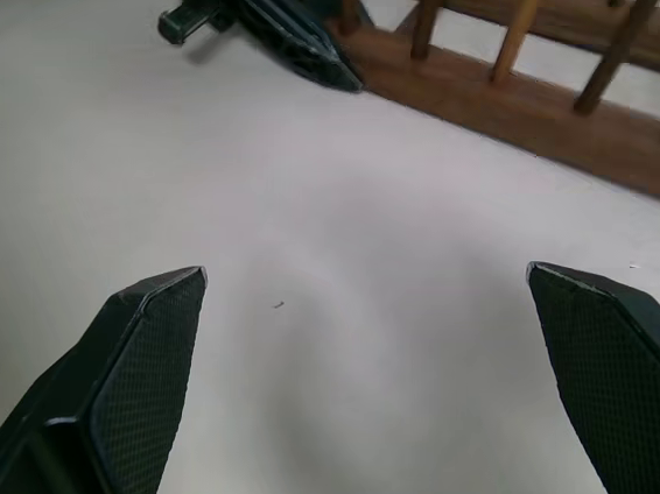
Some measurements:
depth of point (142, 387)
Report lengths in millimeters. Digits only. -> 69
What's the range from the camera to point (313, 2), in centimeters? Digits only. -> 23.0
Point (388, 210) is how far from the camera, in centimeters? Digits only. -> 18.1
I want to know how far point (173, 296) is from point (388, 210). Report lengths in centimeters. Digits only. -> 11.4
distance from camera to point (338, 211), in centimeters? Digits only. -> 18.0
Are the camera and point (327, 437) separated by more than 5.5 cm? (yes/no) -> Yes.
